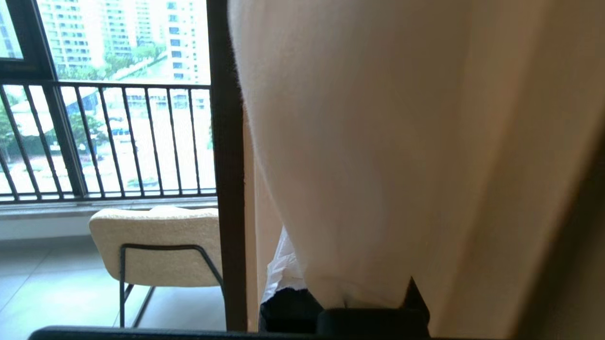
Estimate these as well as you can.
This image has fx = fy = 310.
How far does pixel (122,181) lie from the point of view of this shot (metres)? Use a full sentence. Pixel (122,181) has a depth from the camera of 2.003 metres.
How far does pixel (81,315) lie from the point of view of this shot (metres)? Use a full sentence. Pixel (81,315) has a depth from the camera of 1.542 metres.
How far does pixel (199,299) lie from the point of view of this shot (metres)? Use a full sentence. Pixel (199,299) has a depth from the camera of 1.700 metres.
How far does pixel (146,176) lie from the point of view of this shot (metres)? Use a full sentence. Pixel (146,176) has a depth from the camera of 2.025 metres.
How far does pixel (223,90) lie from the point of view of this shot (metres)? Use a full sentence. Pixel (223,90) has a depth from the camera of 0.329 metres.
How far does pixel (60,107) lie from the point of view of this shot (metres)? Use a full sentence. Pixel (60,107) has a depth from the camera of 1.726 metres.
